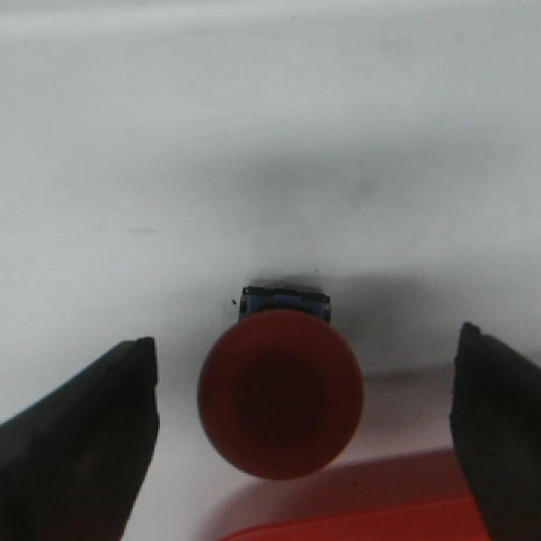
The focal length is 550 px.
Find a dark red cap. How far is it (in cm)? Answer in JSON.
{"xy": [280, 395], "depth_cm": 12.9}
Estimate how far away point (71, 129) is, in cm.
19.8
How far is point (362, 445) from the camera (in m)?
0.198
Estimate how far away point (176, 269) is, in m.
0.200
